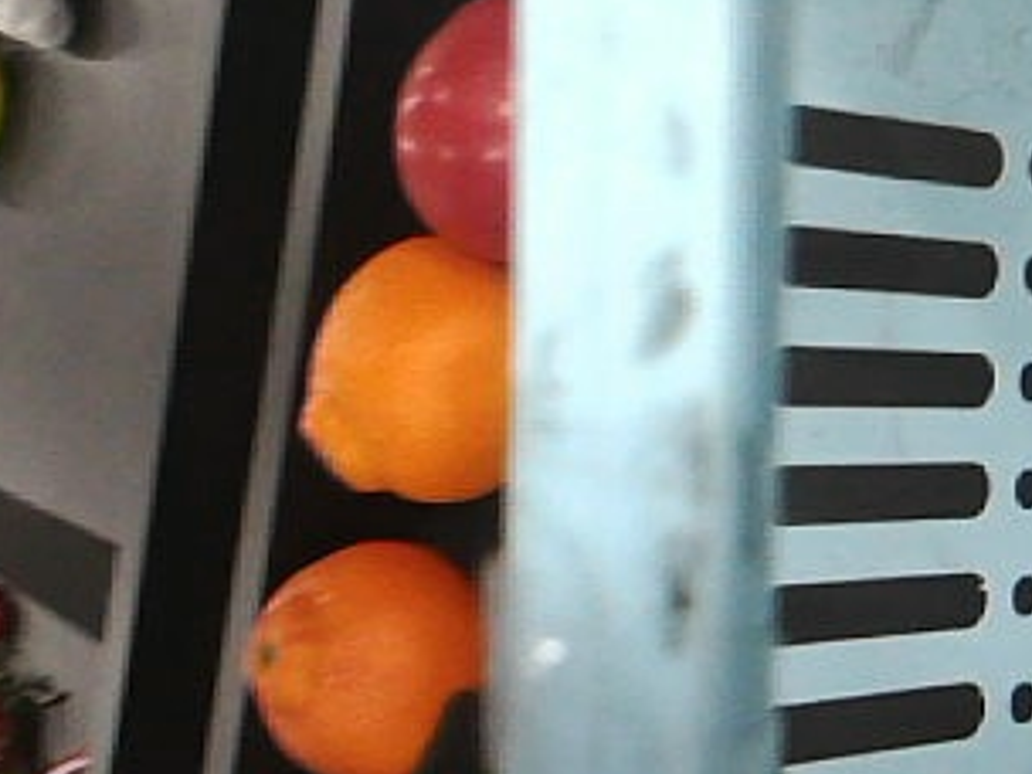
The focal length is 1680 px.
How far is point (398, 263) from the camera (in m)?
0.594
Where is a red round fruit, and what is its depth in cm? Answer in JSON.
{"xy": [459, 86], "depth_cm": 54.5}
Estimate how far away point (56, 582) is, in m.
0.888
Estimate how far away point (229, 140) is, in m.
0.725
